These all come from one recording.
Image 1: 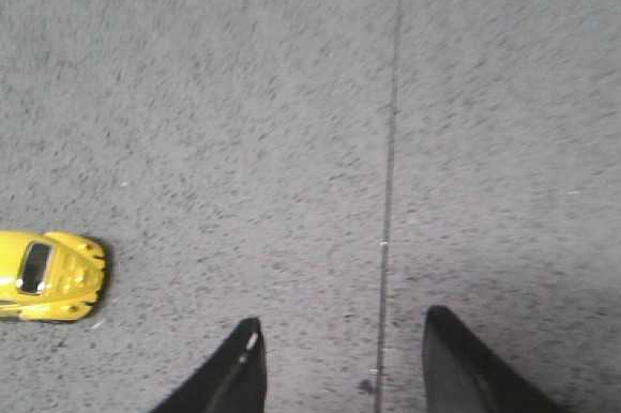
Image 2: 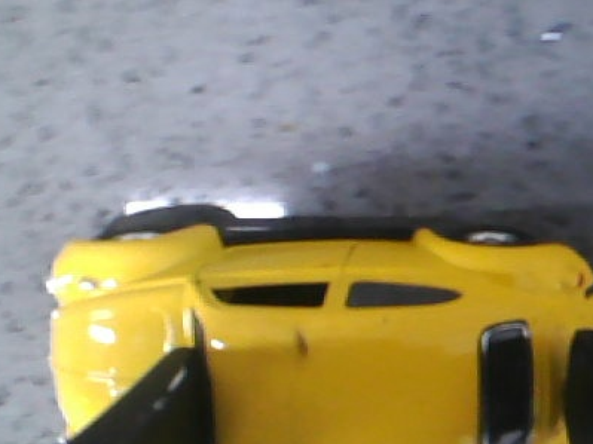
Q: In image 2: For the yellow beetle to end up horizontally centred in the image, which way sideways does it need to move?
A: left
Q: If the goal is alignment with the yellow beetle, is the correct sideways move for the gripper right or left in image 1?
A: left
